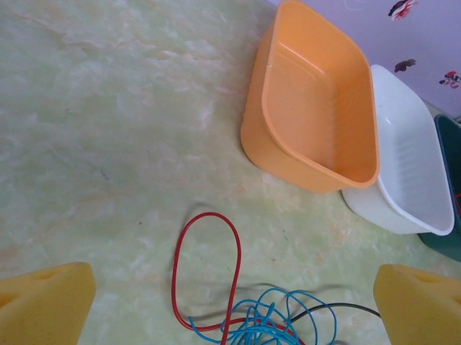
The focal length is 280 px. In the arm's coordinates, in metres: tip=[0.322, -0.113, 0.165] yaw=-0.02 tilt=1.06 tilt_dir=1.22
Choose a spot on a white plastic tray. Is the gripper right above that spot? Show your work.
White plastic tray: at (408, 201)
Going straight down, the gripper lands at: (131, 286)
Error right in the picture ≈ 0.388 m
Error up in the picture ≈ 0.141 m
Picture right, in the arm's axes = (cos(yaw), sin(yaw)) = (cos(-0.02), sin(-0.02)) = (1.000, -0.020)
Picture up, in the arm's axes = (-sin(yaw), cos(yaw)) = (0.020, 1.000)
Move = error right * picture right + error up * picture up = 0.388 * (1.000, -0.020) + 0.141 * (0.020, 1.000) = (0.391, 0.133) m
New position = tip + move = (0.322, -0.113) + (0.391, 0.133) = (0.713, 0.020) m
Distance to move = sqrt(0.391^2 + 0.133^2) = 0.413 m
Lined up (within 0.02 m)? 0.413 >= 0.02, so no
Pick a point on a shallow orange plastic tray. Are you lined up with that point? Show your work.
Shallow orange plastic tray: at (307, 132)
Going straight down, the gripper lands at: (131, 286)
Error right in the picture ≈ 0.194 m
Error up in the picture ≈ 0.202 m
Picture right, in the arm's axes = (cos(yaw), sin(yaw)) = (cos(-0.02), sin(-0.02)) = (1.000, -0.020)
Picture up, in the arm's axes = (-sin(yaw), cos(yaw)) = (0.020, 1.000)
Move = error right * picture right + error up * picture up = 0.194 * (1.000, -0.020) + 0.202 * (0.020, 1.000) = (0.198, 0.198) m
New position = tip + move = (0.322, -0.113) + (0.198, 0.198) = (0.520, 0.085) m
Distance to move = sqrt(0.198^2 + 0.198^2) = 0.280 m
Lined up (within 0.02 m)? 0.280 >= 0.02, so no
